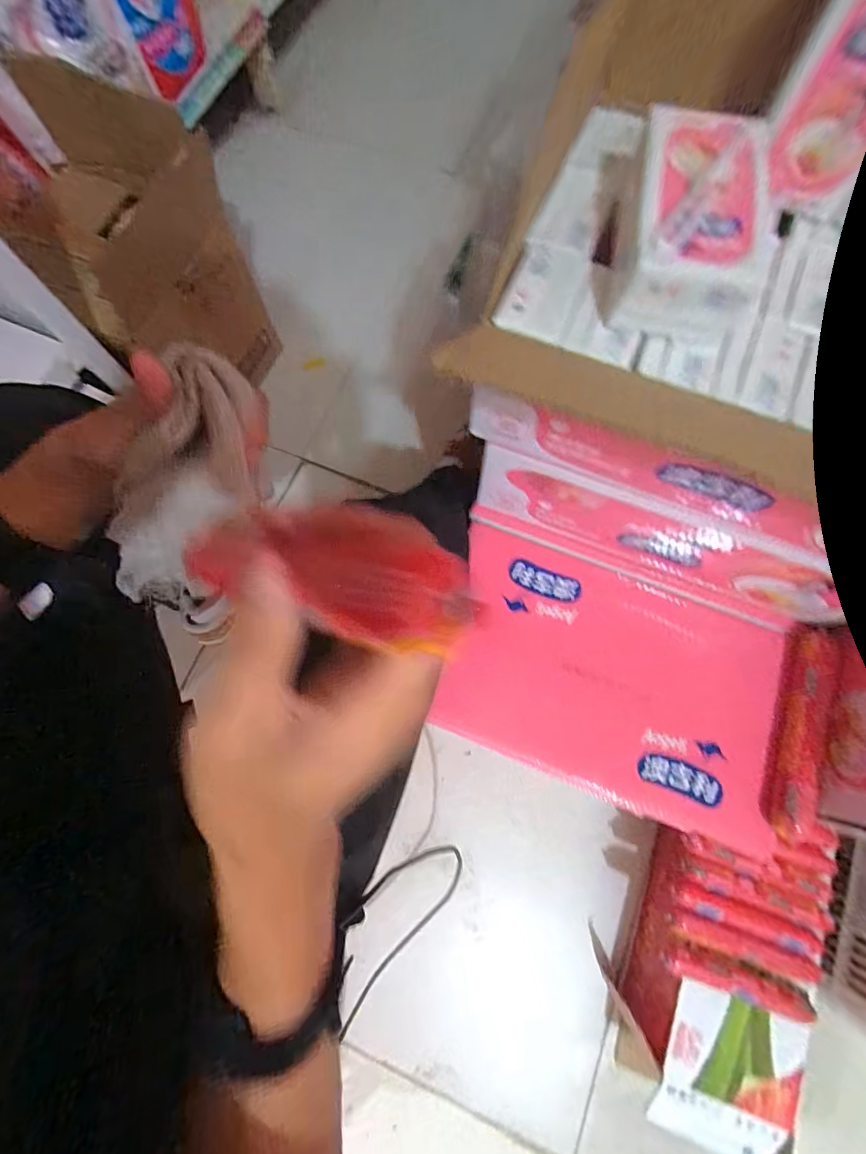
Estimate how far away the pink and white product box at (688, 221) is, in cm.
25.2
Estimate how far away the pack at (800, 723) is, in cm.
40.9
